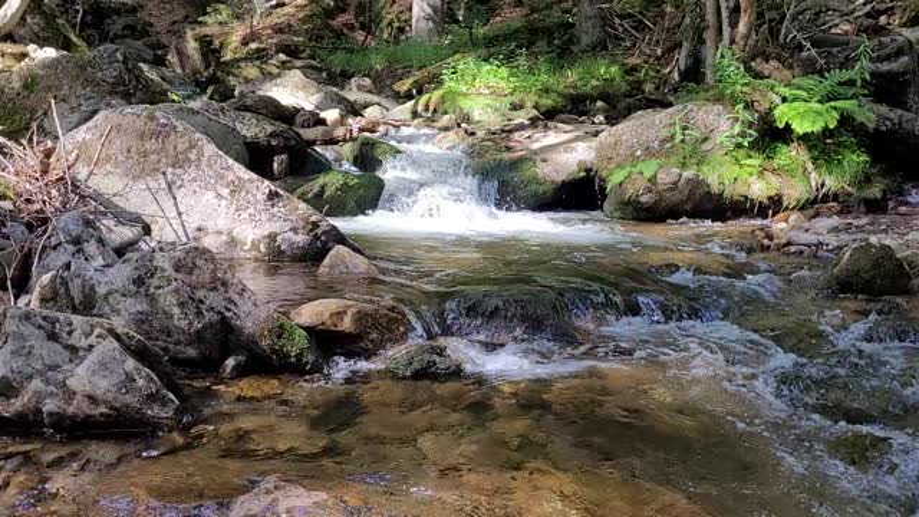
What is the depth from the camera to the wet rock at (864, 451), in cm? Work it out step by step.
Edge pixels: (829, 440), (884, 456)
Actual size parallel to the image plane ≈ 27.5 cm
Size in pixels = √((884 − 829)² + (456 − 440)²) = 57 px
Focal length ≈ 800 px
Depth = focal length × actual size / size in pixels = 800 × 27.5 / 57 = 386.0 cm
